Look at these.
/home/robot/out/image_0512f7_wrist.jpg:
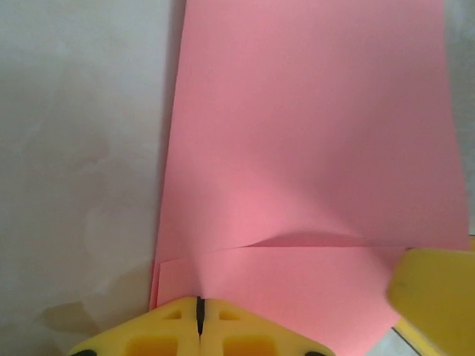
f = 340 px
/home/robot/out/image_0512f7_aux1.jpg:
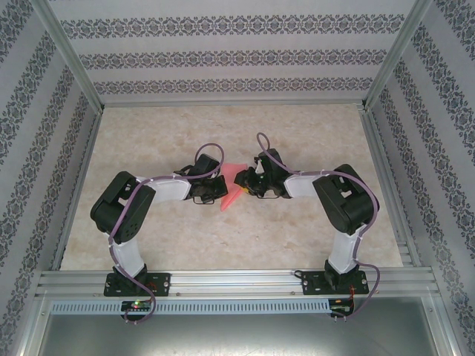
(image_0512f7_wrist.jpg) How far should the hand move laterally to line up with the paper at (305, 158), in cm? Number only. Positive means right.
3

